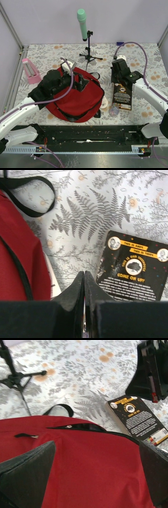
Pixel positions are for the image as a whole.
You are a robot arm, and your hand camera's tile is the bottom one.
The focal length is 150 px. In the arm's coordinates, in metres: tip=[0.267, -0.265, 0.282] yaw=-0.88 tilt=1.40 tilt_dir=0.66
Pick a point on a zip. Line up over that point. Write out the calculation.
Zip: at (82, 427)
Spot straight below the gripper: (80, 478)
Offset right in the picture ≈ -0.002 m
Offset up in the picture ≈ 0.112 m
Picture right, in the arm's axes = (cos(yaw), sin(yaw)) = (cos(-0.88), sin(-0.88)) = (0.637, -0.771)
Picture up, in the arm's axes = (-sin(yaw), cos(yaw)) = (0.771, 0.637)
Move = offset right × picture right + offset up × picture up = -0.002 × (0.637, -0.771) + 0.112 × (0.771, 0.637) = (0.085, 0.073) m
New position = tip + move = (0.267, -0.265) + (0.085, 0.073) = (0.352, -0.192) m
Length of the move = √(0.085² + 0.073²) = 0.112 m
Lined up before moving (within 0.02 m)? 0.112 ≥ 0.02, so no
